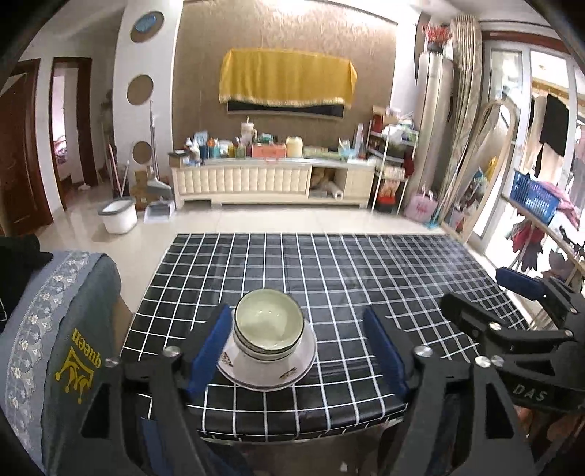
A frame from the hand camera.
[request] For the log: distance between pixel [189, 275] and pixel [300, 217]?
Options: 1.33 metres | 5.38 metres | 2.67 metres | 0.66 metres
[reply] 1.33 metres
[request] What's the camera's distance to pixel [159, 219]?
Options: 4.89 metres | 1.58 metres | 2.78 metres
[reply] 1.58 metres
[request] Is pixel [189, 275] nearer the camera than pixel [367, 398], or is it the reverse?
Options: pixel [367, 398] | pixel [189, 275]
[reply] pixel [367, 398]
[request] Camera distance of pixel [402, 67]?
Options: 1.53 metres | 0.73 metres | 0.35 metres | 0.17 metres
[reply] 1.53 metres
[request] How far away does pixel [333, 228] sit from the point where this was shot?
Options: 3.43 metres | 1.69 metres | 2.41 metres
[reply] 1.69 metres
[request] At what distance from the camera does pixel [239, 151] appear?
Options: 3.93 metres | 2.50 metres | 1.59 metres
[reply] 1.59 metres
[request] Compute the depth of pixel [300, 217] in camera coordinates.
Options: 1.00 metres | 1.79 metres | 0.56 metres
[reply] 1.79 metres
